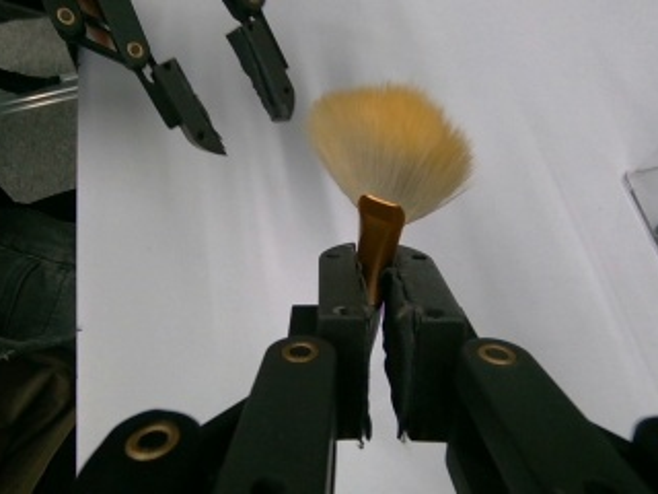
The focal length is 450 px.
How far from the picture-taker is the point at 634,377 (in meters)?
0.211

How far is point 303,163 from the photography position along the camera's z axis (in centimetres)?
27.4

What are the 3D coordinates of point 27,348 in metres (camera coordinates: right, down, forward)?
(-0.210, 0.071, 0.307)

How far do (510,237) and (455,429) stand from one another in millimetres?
190

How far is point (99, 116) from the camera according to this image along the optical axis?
30.1 cm

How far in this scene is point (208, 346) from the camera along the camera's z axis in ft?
0.774

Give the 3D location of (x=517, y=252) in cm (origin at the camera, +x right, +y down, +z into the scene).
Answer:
(10.1, 0.3, 24.0)

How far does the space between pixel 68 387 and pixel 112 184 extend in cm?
17.3

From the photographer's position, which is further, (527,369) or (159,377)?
(159,377)

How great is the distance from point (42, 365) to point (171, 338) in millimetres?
169

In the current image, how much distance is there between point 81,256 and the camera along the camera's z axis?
0.263 m

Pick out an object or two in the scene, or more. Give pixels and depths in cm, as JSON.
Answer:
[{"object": "fan brush", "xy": [389, 163], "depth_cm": 9.7}]

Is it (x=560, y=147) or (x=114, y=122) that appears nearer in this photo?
(x=560, y=147)

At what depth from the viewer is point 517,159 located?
26.1cm

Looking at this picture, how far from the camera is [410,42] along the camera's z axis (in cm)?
30.2

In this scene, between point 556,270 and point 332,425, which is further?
point 556,270

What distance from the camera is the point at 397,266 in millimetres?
99
